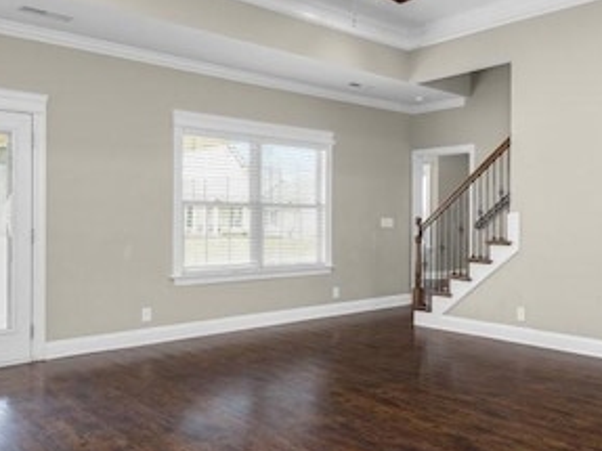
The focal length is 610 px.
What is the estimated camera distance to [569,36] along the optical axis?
17.9 feet

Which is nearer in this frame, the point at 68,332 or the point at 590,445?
the point at 590,445

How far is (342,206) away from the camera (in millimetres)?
8008

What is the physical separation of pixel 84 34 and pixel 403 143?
435 cm

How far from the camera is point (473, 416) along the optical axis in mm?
3850

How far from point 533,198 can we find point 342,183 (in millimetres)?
2804

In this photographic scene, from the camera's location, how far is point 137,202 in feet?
21.0

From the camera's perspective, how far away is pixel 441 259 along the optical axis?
8695 millimetres

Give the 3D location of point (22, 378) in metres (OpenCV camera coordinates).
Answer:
(-2.11, 1.20, 5.28)

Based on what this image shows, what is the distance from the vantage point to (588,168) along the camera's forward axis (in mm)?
5317

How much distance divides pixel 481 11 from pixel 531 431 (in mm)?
4356

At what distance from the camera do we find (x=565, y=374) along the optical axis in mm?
4723

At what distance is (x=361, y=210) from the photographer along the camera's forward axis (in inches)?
322

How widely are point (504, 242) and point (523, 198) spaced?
0.51 metres

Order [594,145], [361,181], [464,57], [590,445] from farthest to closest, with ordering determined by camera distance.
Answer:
[361,181], [464,57], [594,145], [590,445]

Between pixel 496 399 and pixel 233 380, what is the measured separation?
6.62ft

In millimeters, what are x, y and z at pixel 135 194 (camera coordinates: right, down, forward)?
(-1556, -309, 6397)

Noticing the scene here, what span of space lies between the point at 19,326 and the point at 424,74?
15.5 ft

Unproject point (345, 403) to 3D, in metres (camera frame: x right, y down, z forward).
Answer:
(0.33, 1.23, 4.24)

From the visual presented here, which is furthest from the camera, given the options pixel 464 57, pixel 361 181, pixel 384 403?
pixel 361 181

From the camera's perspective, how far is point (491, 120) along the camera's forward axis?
763 cm

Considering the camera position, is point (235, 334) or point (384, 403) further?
point (235, 334)
